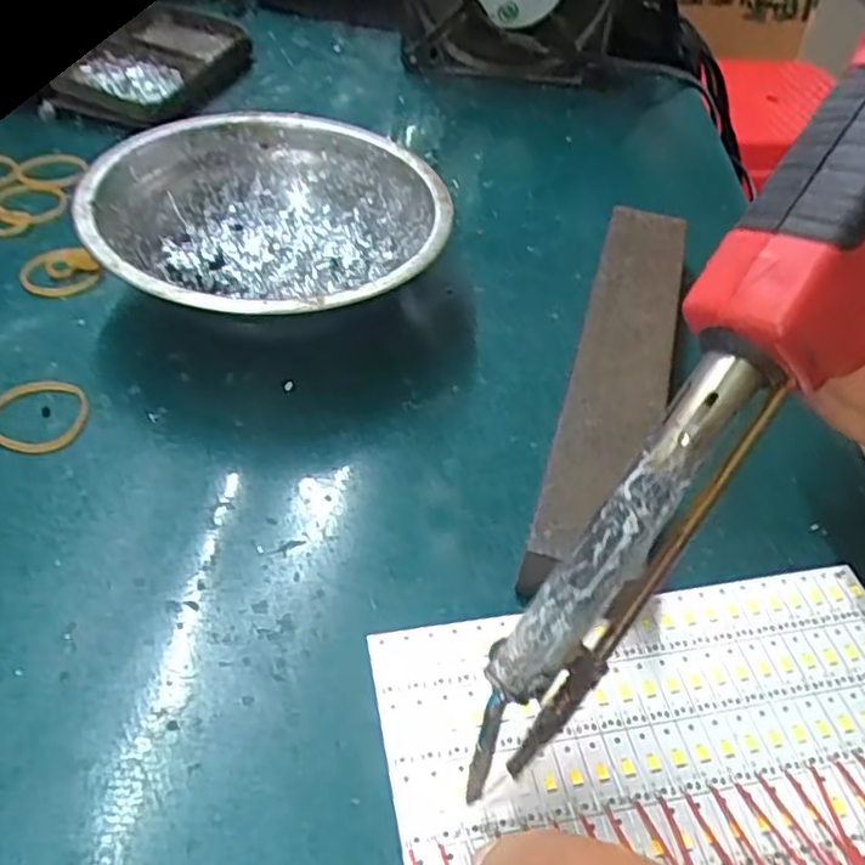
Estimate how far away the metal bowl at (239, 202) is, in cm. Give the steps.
Endpoints: (70, 211), (453, 211)
True span ≈ 14.1 cm
Apparent span = 453 − 70 = 383 px
Focal length ≈ 770 px
Distance from the camera = focal length × true span / apparent span = 770 × 14.1 / 383 = 28.3 cm
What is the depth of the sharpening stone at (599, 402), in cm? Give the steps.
Endpoints: (632, 207), (532, 595)
True span ≈ 13.9 cm
Apparent span = √((632 − 532)² + (595 − 207)²) = 401 px
Distance from the camera = focal length × true span / apparent span = 770 × 13.9 / 401 = 26.7 cm
